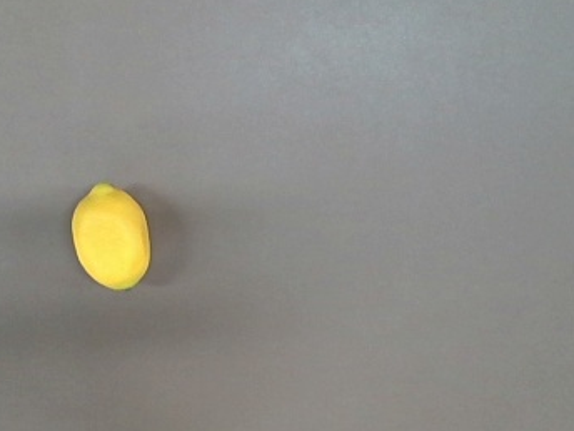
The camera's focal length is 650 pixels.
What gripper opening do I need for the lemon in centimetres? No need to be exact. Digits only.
6
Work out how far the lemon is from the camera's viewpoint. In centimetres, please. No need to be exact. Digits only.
52
